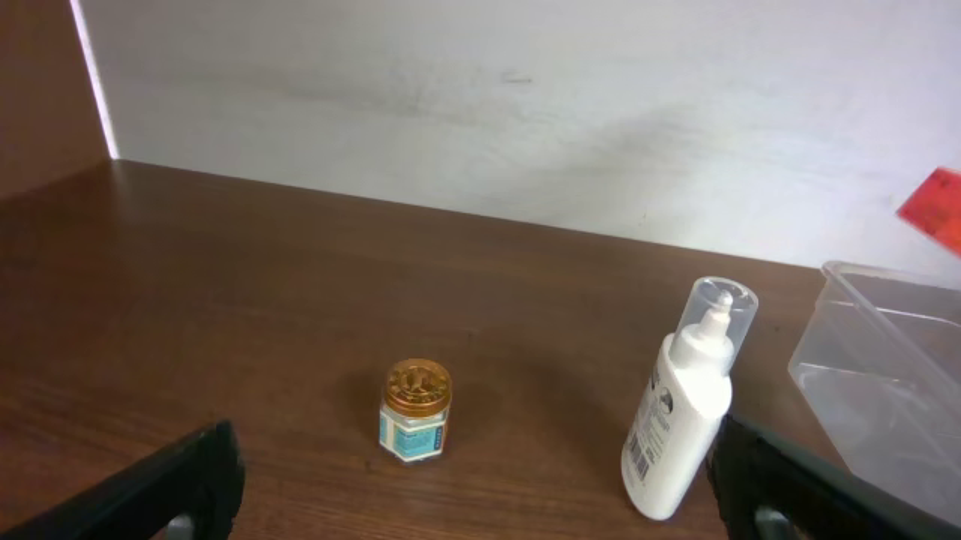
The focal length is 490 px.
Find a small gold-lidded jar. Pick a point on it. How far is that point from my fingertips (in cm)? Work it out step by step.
Where the fingertips would meet: pixel (476, 443), depth ≈ 9.5 cm
Small gold-lidded jar: pixel (415, 405), depth ≈ 26.8 cm
Forward = object depth - fingertip depth = 26.8 - 9.5 = 17.3 cm
Right of the fingertips ≈ -3.6 cm
Down from the fingertips ≈ 4.0 cm
Total distance = sqrt(forward^2 + right^2 + down^2) = sqrt(17.3^2 + (-3.6)^2 + 4.0^2) = 18.1 cm
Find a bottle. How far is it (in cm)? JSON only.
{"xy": [685, 402], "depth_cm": 23.1}
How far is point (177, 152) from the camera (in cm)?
66.3
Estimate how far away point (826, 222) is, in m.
0.590
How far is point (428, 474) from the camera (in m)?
0.287
